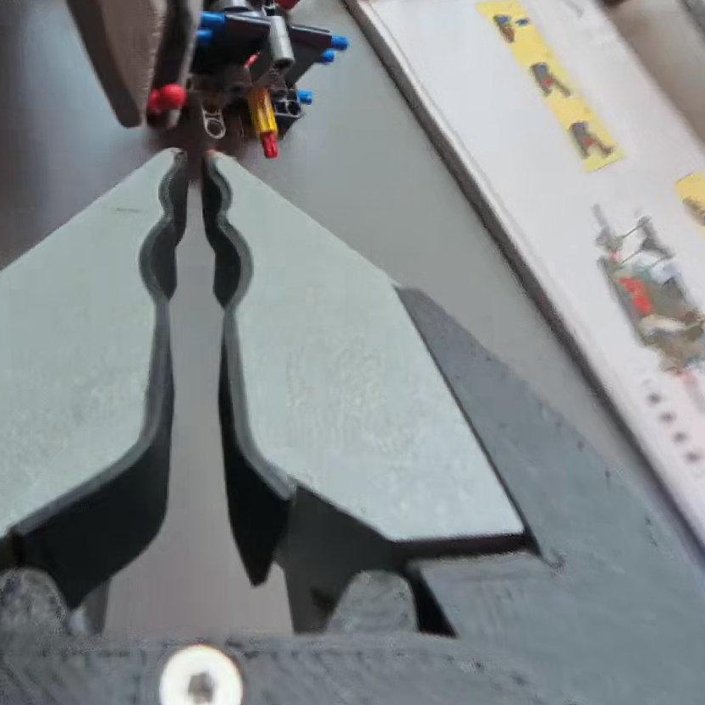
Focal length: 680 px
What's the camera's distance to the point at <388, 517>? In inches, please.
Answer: ~2.9 inches
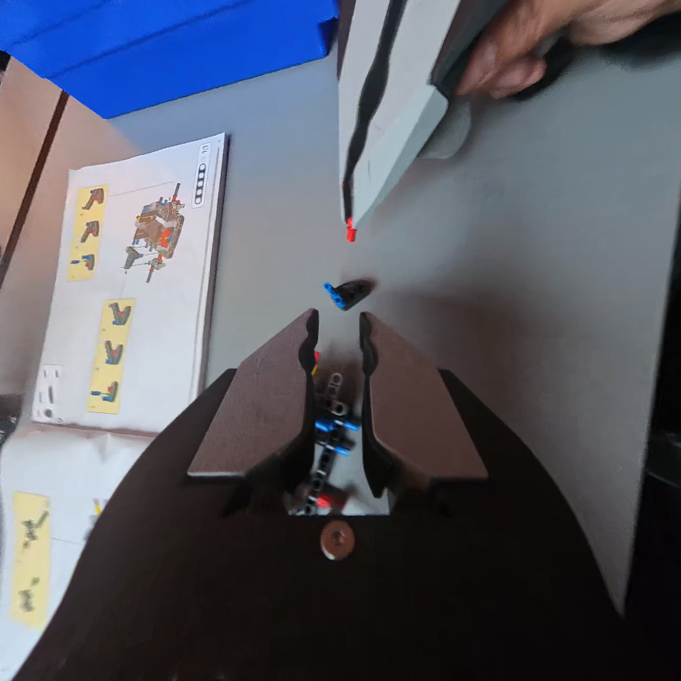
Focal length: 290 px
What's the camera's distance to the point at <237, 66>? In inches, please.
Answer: ~9.7 inches
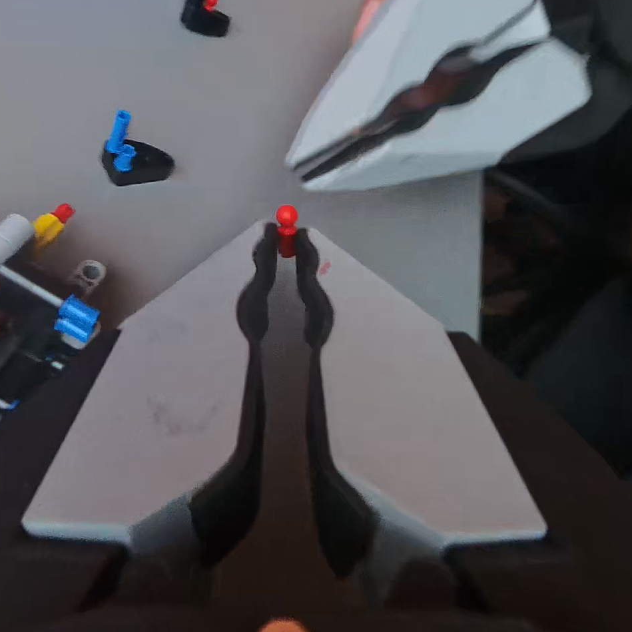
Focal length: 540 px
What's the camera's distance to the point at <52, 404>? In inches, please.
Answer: ~3.1 inches
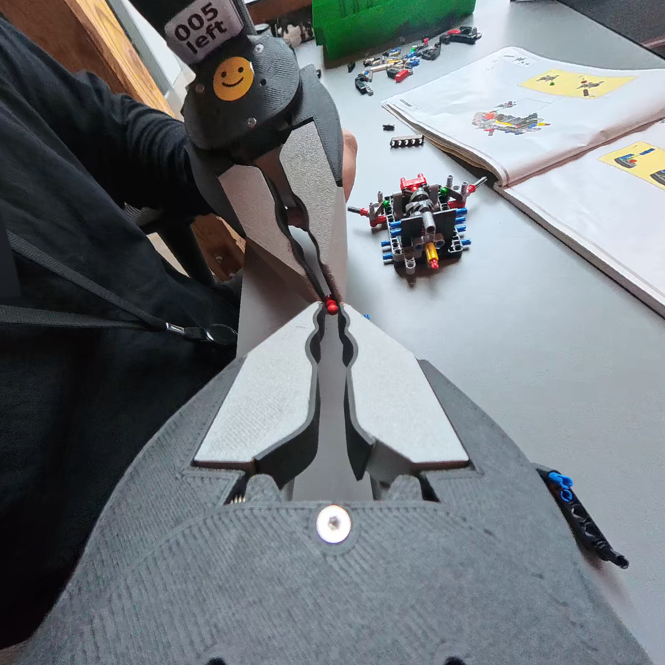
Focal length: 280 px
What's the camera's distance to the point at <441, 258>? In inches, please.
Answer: ~9.2 inches
